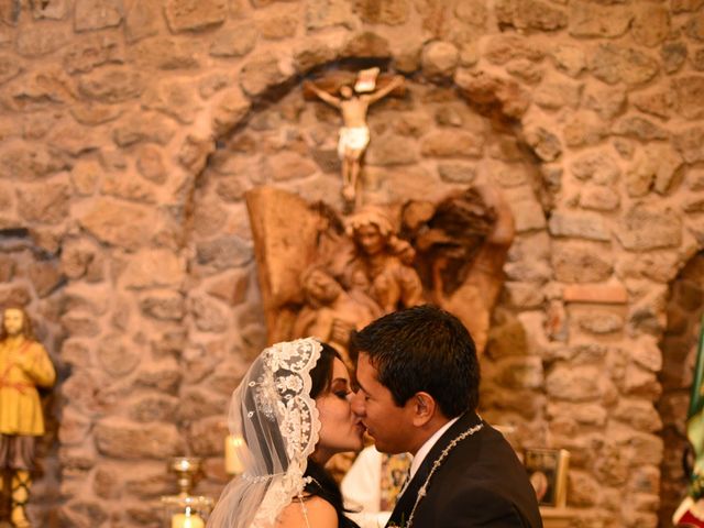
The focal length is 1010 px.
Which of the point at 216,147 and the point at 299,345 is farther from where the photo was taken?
the point at 216,147

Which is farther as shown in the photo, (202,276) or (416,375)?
(202,276)

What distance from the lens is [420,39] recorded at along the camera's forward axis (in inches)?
203

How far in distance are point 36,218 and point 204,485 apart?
169 centimetres

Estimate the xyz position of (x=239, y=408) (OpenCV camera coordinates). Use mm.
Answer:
(-282, 362, 2516)

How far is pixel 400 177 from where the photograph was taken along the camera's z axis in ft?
17.5

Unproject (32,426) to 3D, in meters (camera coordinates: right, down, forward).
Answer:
(-1.65, 0.84, 5.18)

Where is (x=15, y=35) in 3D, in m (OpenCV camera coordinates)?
(-1.87, -1.27, 5.58)

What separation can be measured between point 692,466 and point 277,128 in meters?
2.76

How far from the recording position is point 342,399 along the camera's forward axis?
8.07 feet

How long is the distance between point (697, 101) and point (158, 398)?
10.4ft

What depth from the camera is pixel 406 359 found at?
6.72ft

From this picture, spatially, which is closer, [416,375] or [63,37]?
[416,375]

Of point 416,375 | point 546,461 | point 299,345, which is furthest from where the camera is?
point 546,461

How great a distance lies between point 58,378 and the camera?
5516 millimetres

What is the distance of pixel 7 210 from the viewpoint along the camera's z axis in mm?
5484

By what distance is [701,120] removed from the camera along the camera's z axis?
520cm

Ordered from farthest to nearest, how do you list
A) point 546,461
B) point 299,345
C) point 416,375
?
1. point 546,461
2. point 299,345
3. point 416,375

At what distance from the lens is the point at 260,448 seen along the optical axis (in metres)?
2.44

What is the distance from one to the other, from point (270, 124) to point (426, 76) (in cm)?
87

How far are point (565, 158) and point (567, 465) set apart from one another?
1541mm

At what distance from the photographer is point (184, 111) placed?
5.25 m

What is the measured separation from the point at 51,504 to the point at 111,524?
58 cm
